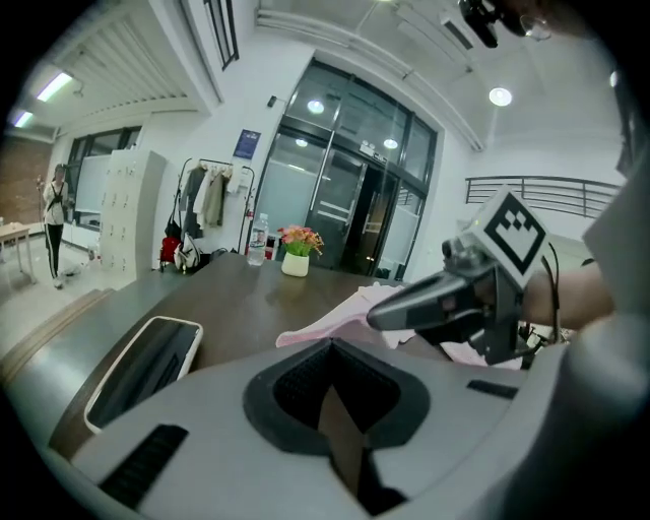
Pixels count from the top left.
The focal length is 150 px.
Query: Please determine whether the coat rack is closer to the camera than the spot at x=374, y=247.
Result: yes
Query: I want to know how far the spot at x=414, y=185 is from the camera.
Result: about 3.0 meters
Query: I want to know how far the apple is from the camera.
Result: not in the image
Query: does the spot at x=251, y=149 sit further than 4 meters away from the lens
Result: no
